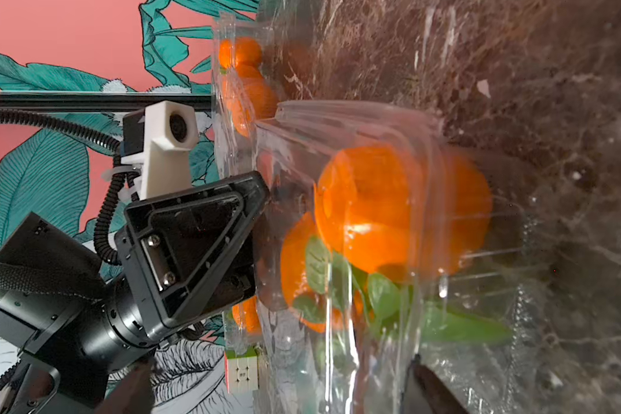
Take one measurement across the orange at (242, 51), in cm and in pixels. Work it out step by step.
Physical span ≈ 5.9 cm
Endpoints: (218, 53), (261, 51)
Span in pixels = sqrt((261 - 218)^2 + (53 - 51)^2) = 43 px
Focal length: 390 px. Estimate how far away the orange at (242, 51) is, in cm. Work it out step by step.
Distance from the camera = focal length * physical span / span in pixels = 390 * 5.9 / 43 = 53.5 cm
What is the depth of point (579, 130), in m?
0.12
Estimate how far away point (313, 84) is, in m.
0.36
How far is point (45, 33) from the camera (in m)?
0.69
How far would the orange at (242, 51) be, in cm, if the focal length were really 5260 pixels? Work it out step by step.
Distance from the camera = focal length * physical span / span in pixels = 5260 * 5.9 / 43 = 721.7 cm
